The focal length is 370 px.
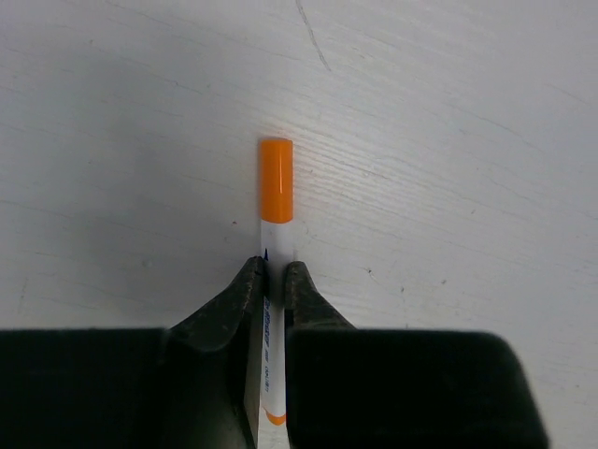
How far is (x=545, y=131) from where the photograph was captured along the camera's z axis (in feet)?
0.499

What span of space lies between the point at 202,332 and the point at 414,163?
108 mm

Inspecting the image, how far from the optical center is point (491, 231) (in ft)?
0.528

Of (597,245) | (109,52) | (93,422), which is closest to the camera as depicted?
(93,422)

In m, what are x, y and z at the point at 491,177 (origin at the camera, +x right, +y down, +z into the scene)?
(0.084, -0.021, 0.154)

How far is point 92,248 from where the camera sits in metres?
0.135

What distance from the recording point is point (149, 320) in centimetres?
14.6

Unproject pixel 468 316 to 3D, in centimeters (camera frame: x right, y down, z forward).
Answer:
(8.3, 4.2, 17.1)

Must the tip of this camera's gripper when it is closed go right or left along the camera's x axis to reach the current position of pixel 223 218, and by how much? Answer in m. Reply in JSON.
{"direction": "left", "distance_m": 0.021}

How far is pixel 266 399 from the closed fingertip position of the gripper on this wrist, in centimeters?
6.1

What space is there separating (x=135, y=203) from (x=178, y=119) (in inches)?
1.35

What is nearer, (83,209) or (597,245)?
(83,209)

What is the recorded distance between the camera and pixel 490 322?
174mm

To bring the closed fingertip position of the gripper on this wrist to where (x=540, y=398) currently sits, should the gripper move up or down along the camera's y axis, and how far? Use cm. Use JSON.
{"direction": "down", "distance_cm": 7.4}

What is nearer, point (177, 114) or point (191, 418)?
point (191, 418)

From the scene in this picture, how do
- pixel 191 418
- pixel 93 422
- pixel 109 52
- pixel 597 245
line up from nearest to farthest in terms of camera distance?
pixel 93 422 < pixel 191 418 < pixel 109 52 < pixel 597 245

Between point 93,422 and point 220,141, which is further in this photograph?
point 220,141

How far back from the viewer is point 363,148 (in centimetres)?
14.1

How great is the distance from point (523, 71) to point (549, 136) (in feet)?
0.099

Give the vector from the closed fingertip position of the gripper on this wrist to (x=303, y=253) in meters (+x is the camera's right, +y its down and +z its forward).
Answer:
(0.010, -0.007, -0.001)

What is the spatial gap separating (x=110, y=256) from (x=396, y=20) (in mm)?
136

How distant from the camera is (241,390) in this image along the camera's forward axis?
0.077 m

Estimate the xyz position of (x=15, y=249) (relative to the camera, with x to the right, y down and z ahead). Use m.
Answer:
(-0.099, 0.008, 0.130)

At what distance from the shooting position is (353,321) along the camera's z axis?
162 millimetres

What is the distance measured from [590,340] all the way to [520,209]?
90 mm

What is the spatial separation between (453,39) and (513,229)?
8.5cm

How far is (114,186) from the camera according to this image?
130mm
